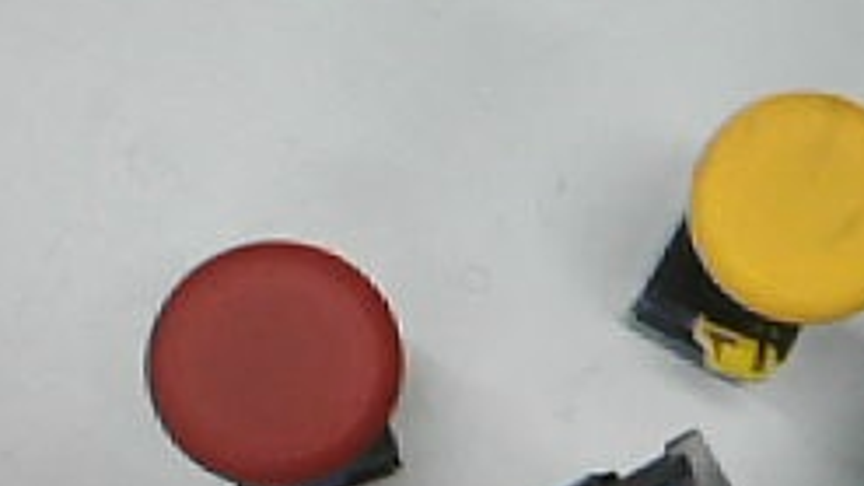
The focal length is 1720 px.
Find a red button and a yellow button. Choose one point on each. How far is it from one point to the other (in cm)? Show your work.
Red button: pixel (278, 358), depth ≈ 26.1 cm
Yellow button: pixel (806, 183), depth ≈ 27.6 cm
Gap across the image ≈ 8.7 cm
Depth gap = 27.6 − 26.1 = 1.5 cm
Straight-line distance = √(gap across the image² + depth gap²) = √(8.7² + 1.5²) = 8.8 cm
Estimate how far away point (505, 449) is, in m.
0.339
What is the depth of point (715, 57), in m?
0.353
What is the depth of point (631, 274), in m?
0.346
